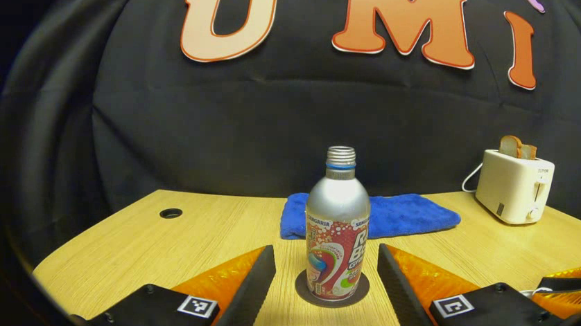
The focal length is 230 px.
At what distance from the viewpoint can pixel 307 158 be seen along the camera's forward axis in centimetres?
51.2

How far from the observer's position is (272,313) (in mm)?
209

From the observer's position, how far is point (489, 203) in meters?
0.380

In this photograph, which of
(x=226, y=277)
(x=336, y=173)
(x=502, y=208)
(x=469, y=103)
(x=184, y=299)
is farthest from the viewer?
(x=469, y=103)

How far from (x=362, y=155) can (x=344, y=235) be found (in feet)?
1.130

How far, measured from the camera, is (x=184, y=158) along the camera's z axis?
542 millimetres

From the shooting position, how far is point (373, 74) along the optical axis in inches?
17.11

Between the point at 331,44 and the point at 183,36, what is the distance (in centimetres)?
39.5

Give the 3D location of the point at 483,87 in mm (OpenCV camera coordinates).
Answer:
(509, -232, 392)

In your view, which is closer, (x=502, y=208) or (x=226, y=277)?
(x=226, y=277)

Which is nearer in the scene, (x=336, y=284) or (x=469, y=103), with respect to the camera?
(x=336, y=284)

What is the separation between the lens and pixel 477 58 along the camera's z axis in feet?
1.225

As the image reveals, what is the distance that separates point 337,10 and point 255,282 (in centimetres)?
57.4

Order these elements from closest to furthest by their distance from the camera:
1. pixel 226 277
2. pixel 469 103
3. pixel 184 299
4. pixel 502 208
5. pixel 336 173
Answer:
1. pixel 184 299
2. pixel 226 277
3. pixel 336 173
4. pixel 502 208
5. pixel 469 103

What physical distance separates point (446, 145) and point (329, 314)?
20.81 inches

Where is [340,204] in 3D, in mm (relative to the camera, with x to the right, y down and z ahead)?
(42, 41, 185)

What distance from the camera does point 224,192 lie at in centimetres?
56.9

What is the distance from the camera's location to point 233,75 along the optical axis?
0.469 m

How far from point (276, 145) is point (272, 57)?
0.231 m

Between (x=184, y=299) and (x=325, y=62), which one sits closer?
(x=184, y=299)

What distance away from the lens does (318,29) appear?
0.417 metres

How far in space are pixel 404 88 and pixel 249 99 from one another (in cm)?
36.1

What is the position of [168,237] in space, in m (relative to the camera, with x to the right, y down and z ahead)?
(-0.243, 0.164, 0.362)
